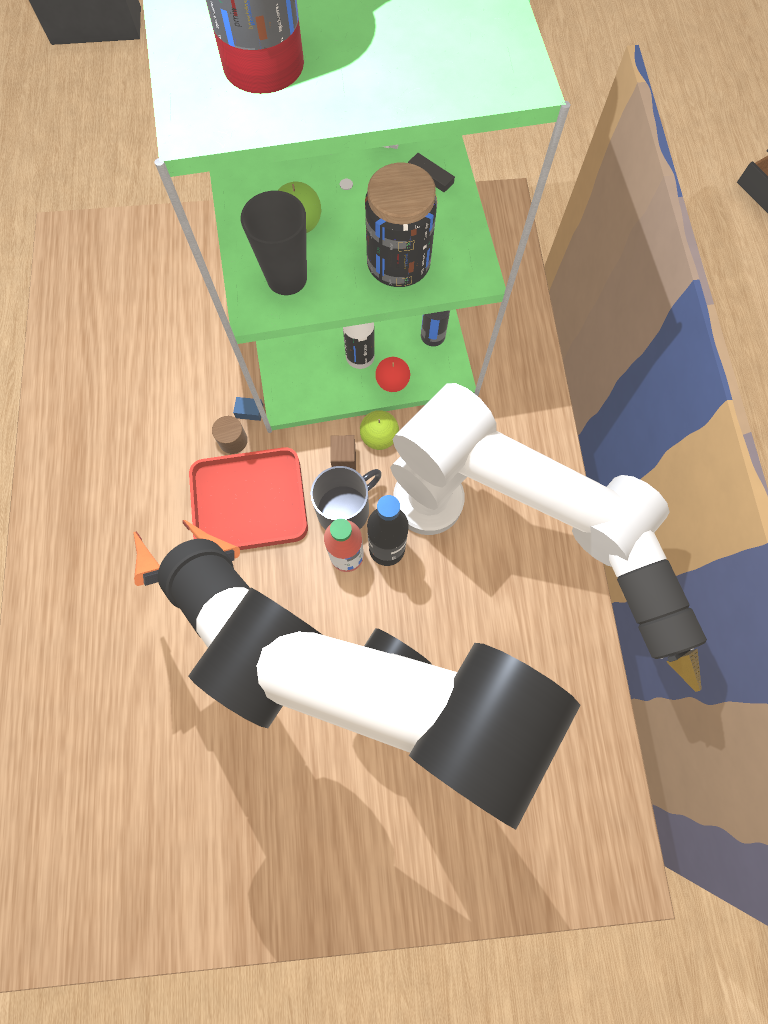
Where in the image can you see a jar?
(400,223)

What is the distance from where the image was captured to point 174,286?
3.845 ft

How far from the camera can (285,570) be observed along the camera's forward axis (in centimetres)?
101.2

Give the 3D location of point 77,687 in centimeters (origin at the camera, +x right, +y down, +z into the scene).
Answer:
(-47.4, 27.1, 95.7)

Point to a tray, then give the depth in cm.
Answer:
[250, 498], 104.5 cm

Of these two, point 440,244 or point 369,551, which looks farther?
point 369,551

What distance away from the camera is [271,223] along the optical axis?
2.550 feet

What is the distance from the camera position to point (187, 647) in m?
0.975

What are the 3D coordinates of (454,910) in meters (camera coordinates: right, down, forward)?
(0.099, 0.561, 0.870)

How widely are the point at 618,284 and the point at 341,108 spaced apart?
73.6 centimetres

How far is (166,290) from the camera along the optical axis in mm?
1169

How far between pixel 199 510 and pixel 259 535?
112 millimetres

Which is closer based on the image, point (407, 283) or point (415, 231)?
point (415, 231)

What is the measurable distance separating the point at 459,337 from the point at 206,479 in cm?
51.6

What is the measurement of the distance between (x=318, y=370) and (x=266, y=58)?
0.580 m

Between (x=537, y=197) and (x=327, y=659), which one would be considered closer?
(x=327, y=659)

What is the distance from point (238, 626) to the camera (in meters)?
0.568

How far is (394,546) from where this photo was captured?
2.934 feet

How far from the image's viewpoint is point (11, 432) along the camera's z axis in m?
1.833
